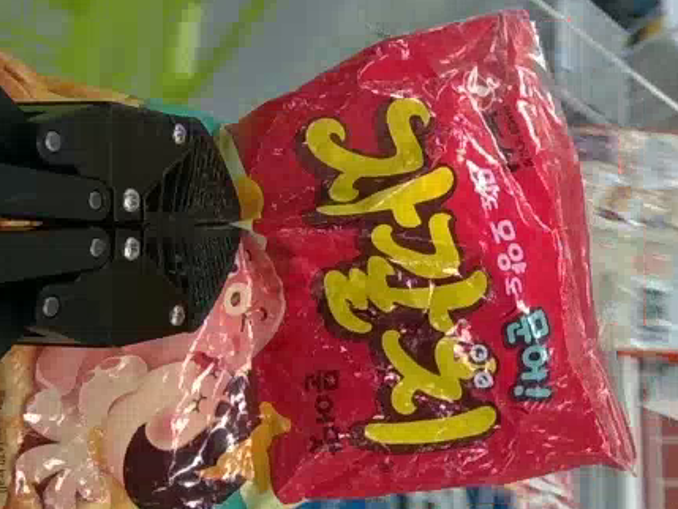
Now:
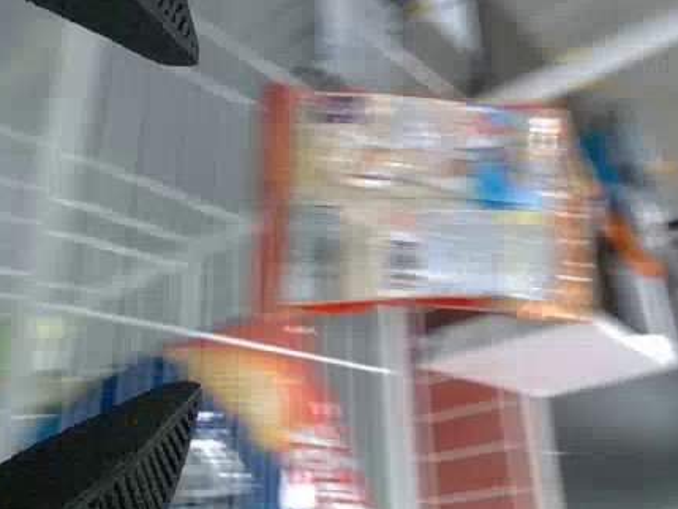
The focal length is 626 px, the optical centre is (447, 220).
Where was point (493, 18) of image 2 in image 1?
out of view
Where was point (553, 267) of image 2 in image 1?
out of view
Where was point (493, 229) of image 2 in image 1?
out of view
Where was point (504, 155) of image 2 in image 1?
out of view
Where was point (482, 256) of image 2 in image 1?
out of view
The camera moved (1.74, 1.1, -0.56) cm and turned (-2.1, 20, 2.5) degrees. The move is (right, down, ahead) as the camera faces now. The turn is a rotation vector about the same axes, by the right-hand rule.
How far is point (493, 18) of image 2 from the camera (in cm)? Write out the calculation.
Match in image 1: out of view, so can't triangulate
Depth by eye: about 152.3 cm
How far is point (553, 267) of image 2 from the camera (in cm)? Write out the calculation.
Match in image 1: out of view, so can't triangulate
Depth by eye: about 40.0 cm
